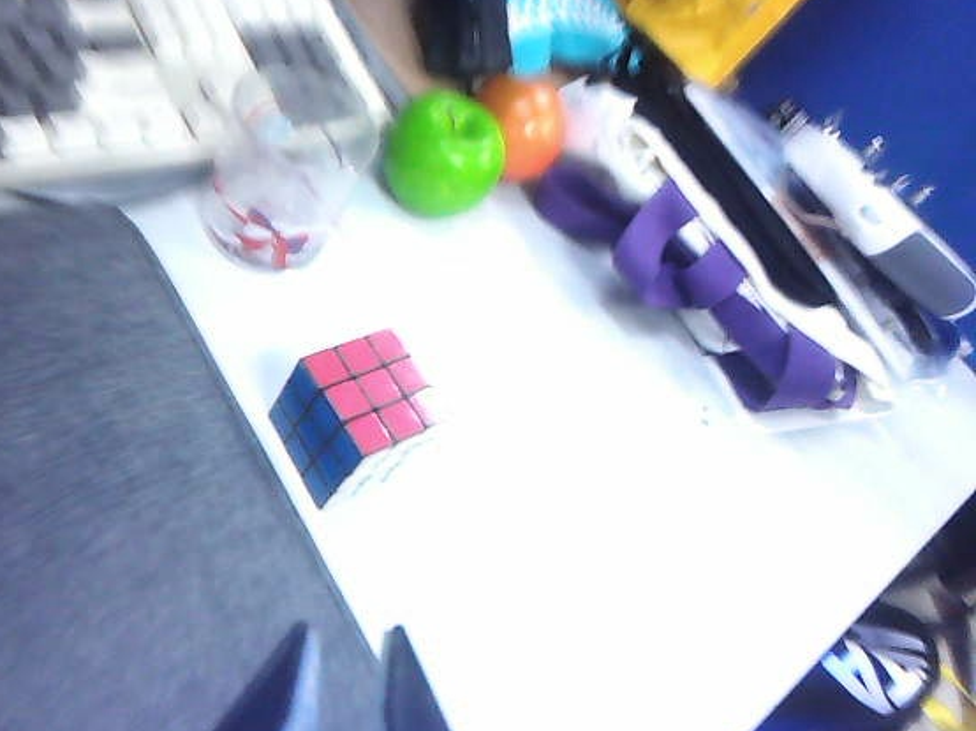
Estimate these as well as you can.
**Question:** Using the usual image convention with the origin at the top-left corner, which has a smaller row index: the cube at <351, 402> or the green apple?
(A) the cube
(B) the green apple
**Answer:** B

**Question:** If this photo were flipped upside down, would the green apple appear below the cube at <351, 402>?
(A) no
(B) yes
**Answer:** B

